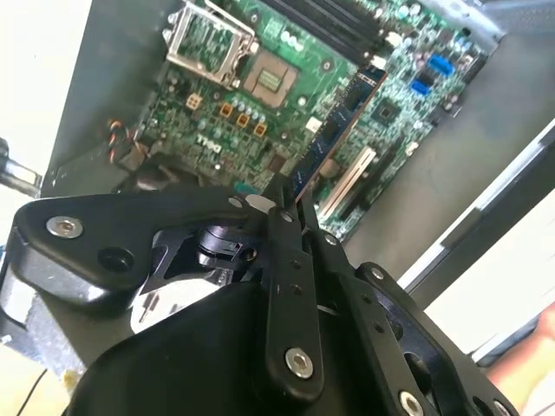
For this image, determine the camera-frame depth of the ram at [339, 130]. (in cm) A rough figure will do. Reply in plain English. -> The ram at [339, 130] sits 14 centimetres from the camera.
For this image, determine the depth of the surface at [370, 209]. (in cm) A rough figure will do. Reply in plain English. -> The surface at [370, 209] sits 37 centimetres from the camera.
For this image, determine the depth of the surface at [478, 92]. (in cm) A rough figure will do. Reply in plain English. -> The surface at [478, 92] sits 29 centimetres from the camera.
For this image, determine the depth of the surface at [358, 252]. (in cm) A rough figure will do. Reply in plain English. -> The surface at [358, 252] sits 35 centimetres from the camera.
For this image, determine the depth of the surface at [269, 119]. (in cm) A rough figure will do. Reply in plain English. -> The surface at [269, 119] sits 33 centimetres from the camera.
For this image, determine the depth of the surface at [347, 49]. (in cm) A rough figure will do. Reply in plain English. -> The surface at [347, 49] sits 30 centimetres from the camera.
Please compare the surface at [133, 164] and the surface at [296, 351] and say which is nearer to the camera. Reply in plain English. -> Between the surface at [133, 164] and the surface at [296, 351], the one more in the foreground is the surface at [296, 351].
